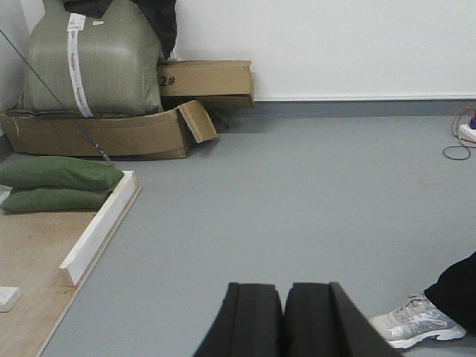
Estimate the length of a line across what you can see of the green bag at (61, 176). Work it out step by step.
Real span ≈ 12.6 cm
Endpoints: (61, 187), (62, 157)
Span in the image = sqrt((62 - 61)^2 + (187 - 157)^2) = 30 px
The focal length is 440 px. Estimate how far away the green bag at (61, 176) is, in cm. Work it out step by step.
Depth = focal length * real span / span in the image = 440 * 12.6 / 30 = 184.8 cm
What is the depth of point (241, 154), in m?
2.258
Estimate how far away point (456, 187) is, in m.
1.935
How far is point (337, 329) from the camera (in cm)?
10.6
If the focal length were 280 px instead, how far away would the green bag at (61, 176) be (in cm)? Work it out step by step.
Depth = focal length * real span / span in the image = 280 * 12.6 / 30 = 117.6 cm
